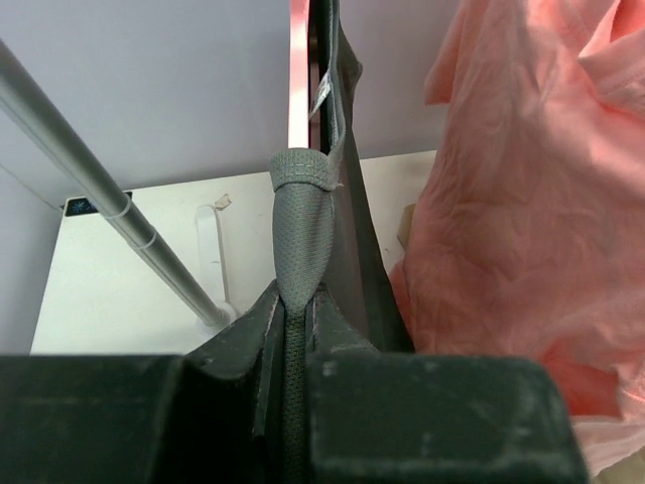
The side of the gripper that the fabric @ (522, 264) is on is the right.
The forward distance from the fingertips along the gripper's pointing direction to the fabric @ (522, 264) is 7 cm.
